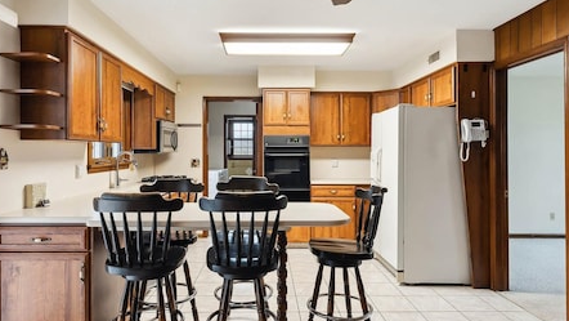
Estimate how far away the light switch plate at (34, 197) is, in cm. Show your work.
Opposite edges: (34, 183), (34, 207)
Actual size ≈ 16.9 cm
Apparent size = 207 - 183 = 24 px
Focal length ≈ 390 px
Depth = focal length * actual size / apparent size = 390 * 16.9 / 24 = 274.6 cm
